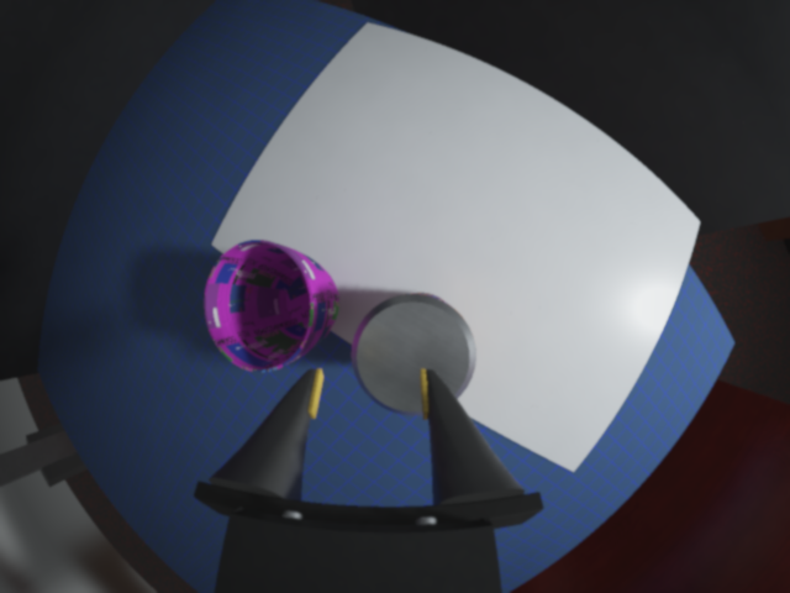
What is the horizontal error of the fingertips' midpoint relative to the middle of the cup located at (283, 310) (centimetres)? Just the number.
9.1
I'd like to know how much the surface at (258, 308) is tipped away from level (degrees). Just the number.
79
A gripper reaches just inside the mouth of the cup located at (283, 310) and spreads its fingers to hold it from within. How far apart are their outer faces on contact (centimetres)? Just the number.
8.2
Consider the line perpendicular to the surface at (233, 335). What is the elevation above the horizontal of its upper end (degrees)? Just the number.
2
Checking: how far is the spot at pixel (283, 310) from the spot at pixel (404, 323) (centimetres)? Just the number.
16.7
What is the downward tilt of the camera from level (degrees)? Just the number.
83
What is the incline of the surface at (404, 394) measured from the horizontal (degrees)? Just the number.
0
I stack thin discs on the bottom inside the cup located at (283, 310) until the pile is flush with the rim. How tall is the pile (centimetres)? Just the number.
10.0
